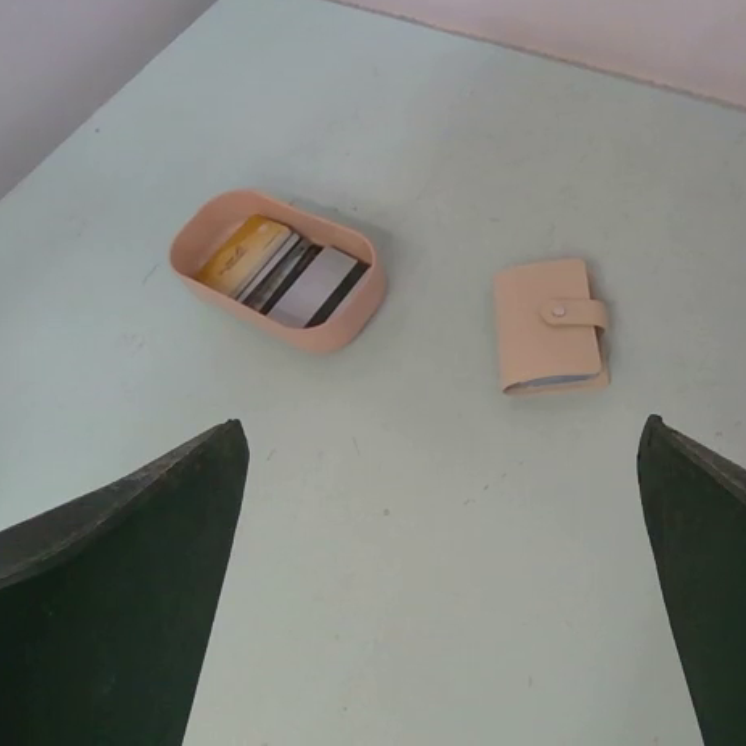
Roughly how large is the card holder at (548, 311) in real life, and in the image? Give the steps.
Physical size: about 8.2 cm
Opposite edges: (496, 330), (607, 321)
Size in the image = sqrt((607 - 496)^2 + (330 - 321)^2) = 111 px
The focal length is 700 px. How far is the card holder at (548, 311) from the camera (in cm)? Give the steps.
Depth = focal length * physical size / size in the image = 700 * 8.2 / 111 = 51.7 cm
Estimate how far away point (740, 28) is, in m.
0.552
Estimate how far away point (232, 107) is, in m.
0.745
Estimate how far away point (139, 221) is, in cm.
68.1
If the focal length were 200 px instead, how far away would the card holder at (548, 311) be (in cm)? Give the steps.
Depth = focal length * physical size / size in the image = 200 * 8.2 / 111 = 14.8 cm
